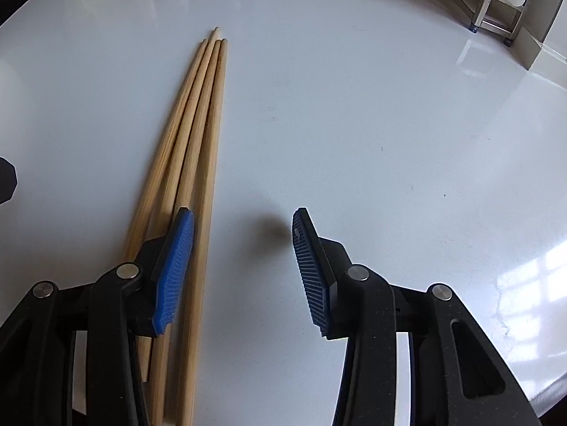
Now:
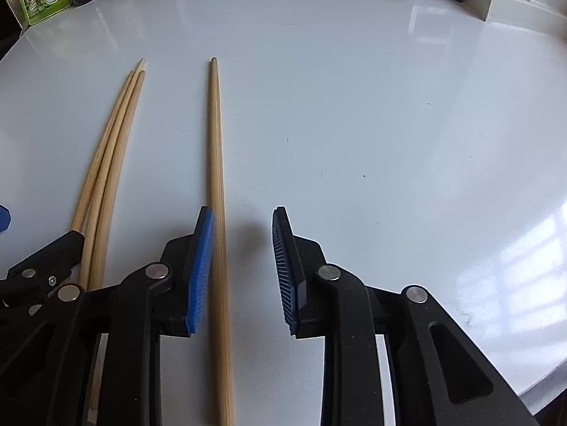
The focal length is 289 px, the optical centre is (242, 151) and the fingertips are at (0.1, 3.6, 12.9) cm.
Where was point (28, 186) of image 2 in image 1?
[39, 144]
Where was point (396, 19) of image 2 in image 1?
[447, 47]
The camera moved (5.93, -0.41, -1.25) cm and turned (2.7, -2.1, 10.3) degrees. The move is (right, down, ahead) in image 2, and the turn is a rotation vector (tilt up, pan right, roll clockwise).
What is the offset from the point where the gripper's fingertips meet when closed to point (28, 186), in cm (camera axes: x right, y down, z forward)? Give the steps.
In image 1: (39, 144)
Lens distortion: too large to triangulate
Depth by eye ≈ 17.7 cm
Right of the camera ≈ -16.4 cm
Down from the camera ≈ 2.6 cm
Offset = (right, down, depth) - fingertips = (-16.4, 2.6, 17.7) - (0.1, 3.6, 12.9) = (-16.5, -1.0, 4.8) cm
Between the fingers? no
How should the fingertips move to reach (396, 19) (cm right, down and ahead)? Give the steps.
In image 1: (447, 47)
Lens distortion: too large to triangulate
Depth by eye ≈ 22.9 cm
Right of the camera ≈ 14.9 cm
Down from the camera ≈ -12.8 cm
Offset = (right, down, depth) - fingertips = (14.9, -12.8, 22.9) - (0.1, 3.6, 12.9) = (14.8, -16.4, 10.0) cm
Between the fingers? no
